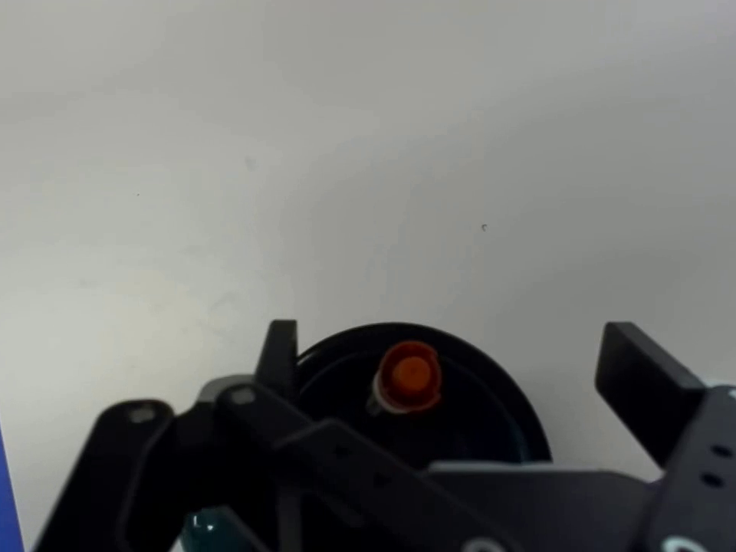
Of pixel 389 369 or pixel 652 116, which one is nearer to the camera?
pixel 389 369

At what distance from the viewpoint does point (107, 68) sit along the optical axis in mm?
339

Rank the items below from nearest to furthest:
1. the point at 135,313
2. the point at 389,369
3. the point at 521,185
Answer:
the point at 389,369 < the point at 135,313 < the point at 521,185

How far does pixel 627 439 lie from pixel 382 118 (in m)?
0.216

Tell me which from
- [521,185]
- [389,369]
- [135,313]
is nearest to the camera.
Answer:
[389,369]

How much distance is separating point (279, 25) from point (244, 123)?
7.2 centimetres

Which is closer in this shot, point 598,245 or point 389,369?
point 389,369

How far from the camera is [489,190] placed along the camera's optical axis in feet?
1.054

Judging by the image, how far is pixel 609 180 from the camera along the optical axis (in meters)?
0.325

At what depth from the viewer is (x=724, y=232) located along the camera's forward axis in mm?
317

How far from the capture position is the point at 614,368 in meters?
0.154

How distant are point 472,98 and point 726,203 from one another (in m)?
0.152

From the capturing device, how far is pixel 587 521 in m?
0.086

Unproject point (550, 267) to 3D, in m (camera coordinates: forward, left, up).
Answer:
(0.309, -0.098, 0.005)

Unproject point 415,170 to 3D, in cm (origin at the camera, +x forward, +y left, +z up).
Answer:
(32.4, -2.7, 6.0)

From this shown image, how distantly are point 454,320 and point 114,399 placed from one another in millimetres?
180

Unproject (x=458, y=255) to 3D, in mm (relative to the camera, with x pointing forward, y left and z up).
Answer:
(309, -49, 11)

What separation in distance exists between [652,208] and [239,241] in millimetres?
229

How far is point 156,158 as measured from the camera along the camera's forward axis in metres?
0.322

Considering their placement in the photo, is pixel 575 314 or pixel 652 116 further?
pixel 652 116

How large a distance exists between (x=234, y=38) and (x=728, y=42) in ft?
0.988

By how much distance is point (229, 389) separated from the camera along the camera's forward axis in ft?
0.379

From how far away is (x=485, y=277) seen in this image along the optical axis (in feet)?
1.004
